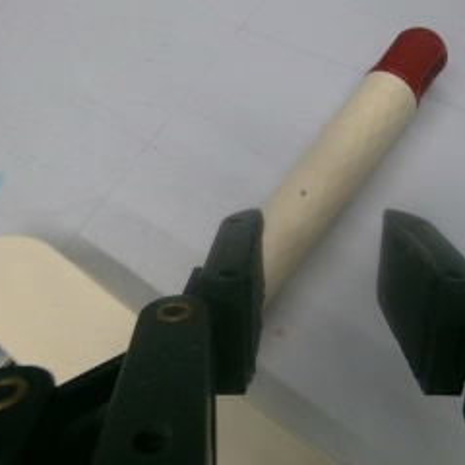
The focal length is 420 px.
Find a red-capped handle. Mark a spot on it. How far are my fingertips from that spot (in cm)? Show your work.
Where the fingertips would meet: at (321, 256), depth ~ 11.2 cm
Red-capped handle: at (415, 57), depth ~ 15.6 cm
Ahead = object depth - fingertip depth = 15.6 - 11.2 = 4.4 cm
Right of the fingertips ~ 3.9 cm
Down from the fingertips ~ -7.2 cm
Straight-line distance = sqrt(ahead**2 + right**2 + down**2) = sqrt(4.4**2 + 3.9**2 + (-7.2)**2) = 9.3 cm
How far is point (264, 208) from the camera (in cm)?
14.5
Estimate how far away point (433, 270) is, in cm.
7.7
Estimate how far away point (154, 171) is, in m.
0.166
